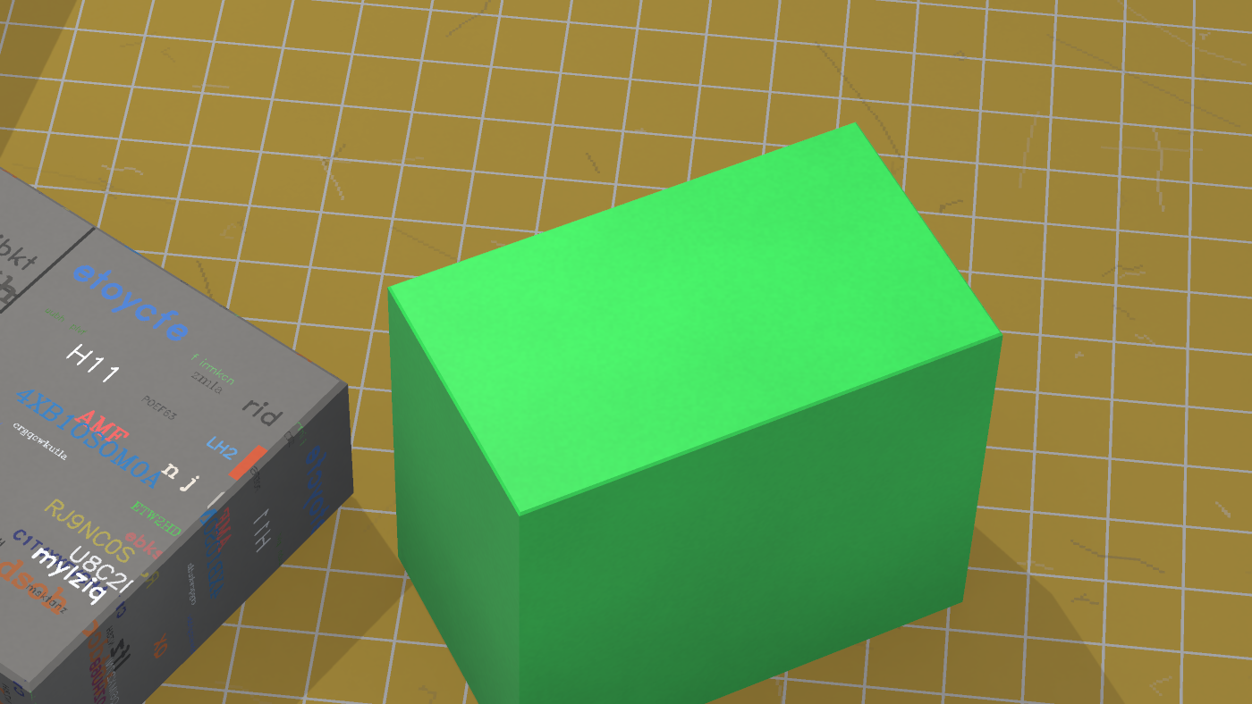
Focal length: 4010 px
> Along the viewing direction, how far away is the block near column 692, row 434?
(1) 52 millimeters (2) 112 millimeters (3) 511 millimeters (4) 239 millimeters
3
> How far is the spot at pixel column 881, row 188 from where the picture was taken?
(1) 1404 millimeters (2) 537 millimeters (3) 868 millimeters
2
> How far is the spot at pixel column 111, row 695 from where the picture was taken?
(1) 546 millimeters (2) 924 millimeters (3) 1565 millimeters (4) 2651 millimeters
1
